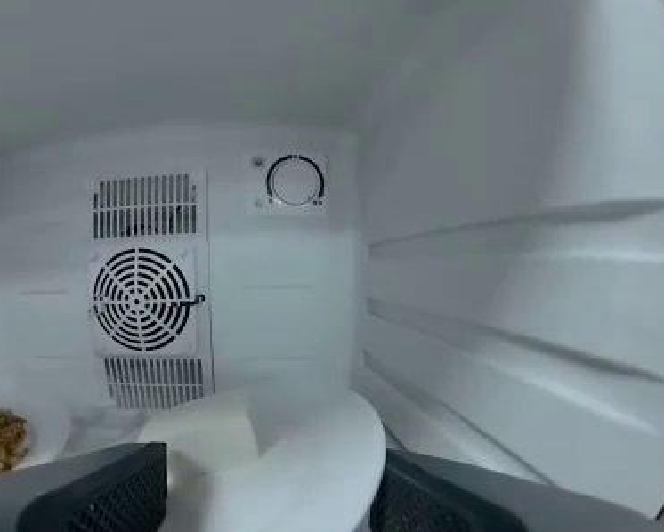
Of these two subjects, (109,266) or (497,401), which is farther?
(109,266)

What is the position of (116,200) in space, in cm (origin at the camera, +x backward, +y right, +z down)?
(-16.7, -16.1, -6.0)

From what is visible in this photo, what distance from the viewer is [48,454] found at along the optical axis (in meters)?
0.07

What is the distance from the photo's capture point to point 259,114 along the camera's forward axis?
0.19m

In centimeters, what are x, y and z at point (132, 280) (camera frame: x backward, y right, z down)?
(-16.2, -14.3, 0.5)

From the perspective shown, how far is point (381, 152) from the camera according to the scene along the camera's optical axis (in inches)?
7.19

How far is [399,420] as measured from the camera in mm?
148

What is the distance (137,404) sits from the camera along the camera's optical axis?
16.4 cm

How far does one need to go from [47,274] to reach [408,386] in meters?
0.28

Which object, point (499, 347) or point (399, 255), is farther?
point (399, 255)

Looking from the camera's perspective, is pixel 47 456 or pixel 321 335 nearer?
pixel 47 456

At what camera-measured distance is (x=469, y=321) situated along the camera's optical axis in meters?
0.11

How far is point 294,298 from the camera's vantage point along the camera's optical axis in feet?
0.67

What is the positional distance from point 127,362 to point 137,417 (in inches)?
2.00

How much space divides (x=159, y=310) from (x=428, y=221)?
0.18 m

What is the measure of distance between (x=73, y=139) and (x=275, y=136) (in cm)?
16.5

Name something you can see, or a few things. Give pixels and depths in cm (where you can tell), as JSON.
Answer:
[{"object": "white plate", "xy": [285, 495]}, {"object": "round fan grille", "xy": [145, 299], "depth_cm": 16.3}]

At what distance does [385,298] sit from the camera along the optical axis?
179 mm
